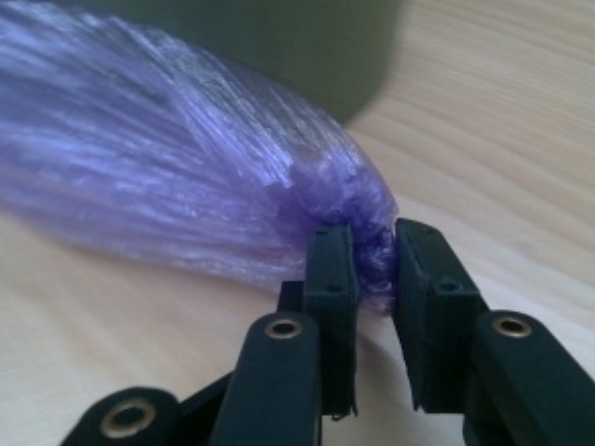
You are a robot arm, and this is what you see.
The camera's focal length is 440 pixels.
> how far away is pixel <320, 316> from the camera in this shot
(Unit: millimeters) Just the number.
71
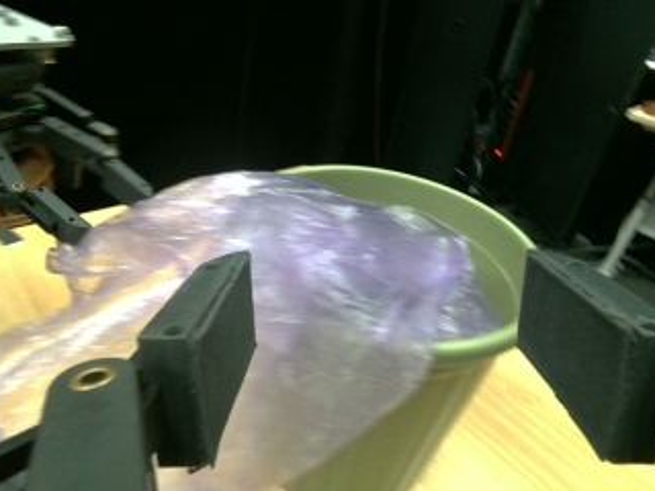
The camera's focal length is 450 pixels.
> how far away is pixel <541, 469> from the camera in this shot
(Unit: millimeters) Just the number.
379
